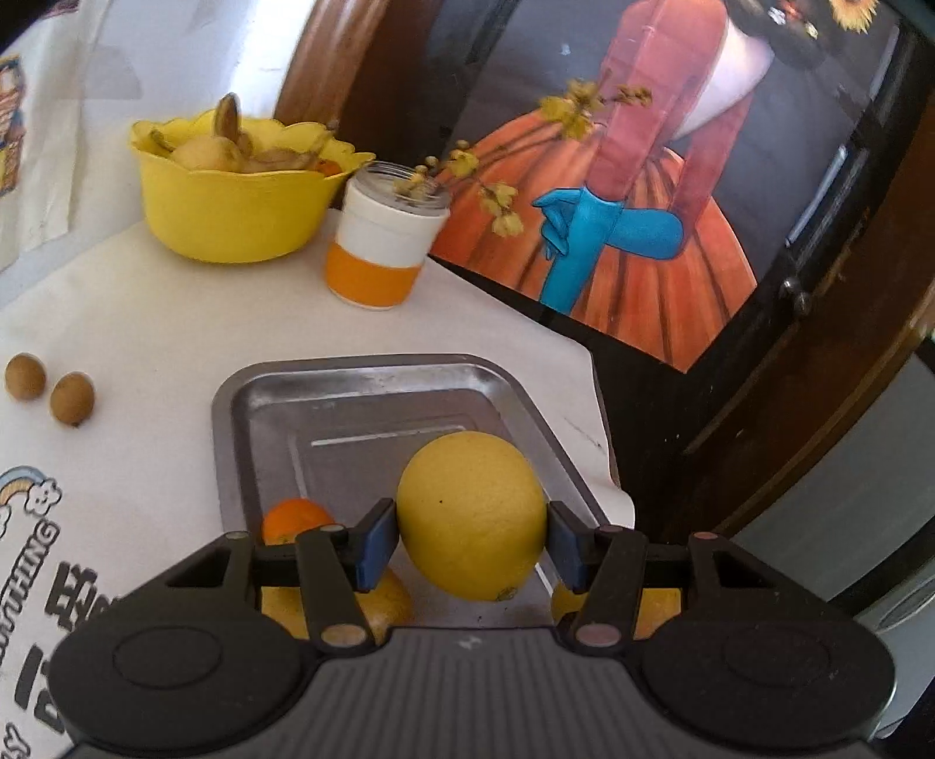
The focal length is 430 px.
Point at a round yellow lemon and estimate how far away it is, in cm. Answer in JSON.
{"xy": [468, 496], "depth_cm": 12.7}
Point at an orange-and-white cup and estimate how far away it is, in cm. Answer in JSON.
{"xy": [384, 238], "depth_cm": 29.2}
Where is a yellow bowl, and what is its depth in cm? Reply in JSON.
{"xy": [219, 217], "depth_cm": 24.3}
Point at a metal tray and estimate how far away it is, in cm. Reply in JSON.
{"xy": [326, 431], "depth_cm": 23.3}
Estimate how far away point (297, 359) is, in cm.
26.6
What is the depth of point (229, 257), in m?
0.282
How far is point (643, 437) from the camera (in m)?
0.907
